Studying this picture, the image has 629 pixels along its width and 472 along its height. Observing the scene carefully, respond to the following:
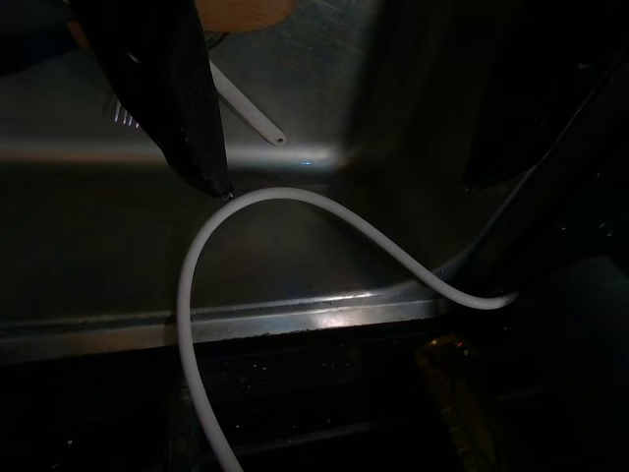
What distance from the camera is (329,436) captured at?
1.243 feet

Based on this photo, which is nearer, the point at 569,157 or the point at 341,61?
the point at 569,157

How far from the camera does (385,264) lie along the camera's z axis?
0.377 m

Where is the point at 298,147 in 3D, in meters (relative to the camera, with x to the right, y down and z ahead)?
(-0.015, -0.109, 0.454)

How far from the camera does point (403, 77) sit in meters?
0.394

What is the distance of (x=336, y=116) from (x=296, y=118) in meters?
0.046

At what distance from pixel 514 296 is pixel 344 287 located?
16.1cm

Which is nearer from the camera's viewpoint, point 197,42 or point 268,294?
point 197,42

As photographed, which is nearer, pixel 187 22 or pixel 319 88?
pixel 187 22

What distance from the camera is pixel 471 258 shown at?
354 millimetres

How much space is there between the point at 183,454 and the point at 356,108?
362 mm

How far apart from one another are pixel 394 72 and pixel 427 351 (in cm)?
28.9

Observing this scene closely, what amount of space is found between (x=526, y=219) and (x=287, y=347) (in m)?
0.228

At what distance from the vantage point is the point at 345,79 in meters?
0.400

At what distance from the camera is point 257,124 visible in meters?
0.407

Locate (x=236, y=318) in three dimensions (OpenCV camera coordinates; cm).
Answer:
(-6.1, 6.3, 31.7)

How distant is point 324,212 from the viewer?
0.405 meters

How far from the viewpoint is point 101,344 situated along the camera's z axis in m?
0.286

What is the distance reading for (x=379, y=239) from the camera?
366mm

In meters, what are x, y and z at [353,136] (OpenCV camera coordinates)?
(0.050, -0.122, 0.456)

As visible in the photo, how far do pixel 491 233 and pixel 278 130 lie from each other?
242mm

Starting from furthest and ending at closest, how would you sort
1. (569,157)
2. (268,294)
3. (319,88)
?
(319,88) > (268,294) > (569,157)

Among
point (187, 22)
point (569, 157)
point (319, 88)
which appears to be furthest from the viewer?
point (319, 88)
